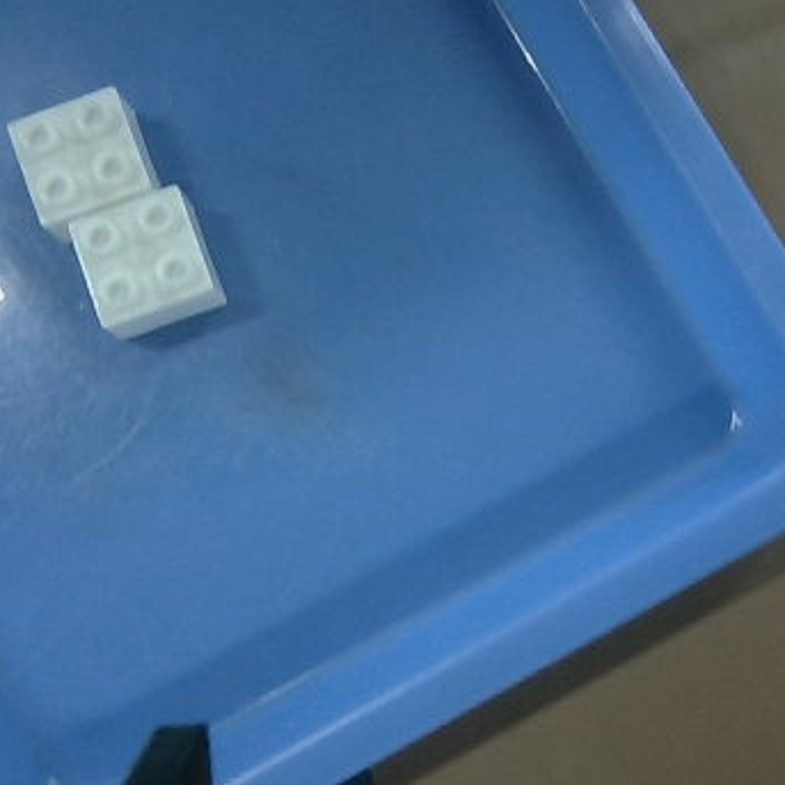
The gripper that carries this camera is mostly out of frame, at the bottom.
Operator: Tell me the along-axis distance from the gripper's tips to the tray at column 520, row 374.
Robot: 14.9 centimeters
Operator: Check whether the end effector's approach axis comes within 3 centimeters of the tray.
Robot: no
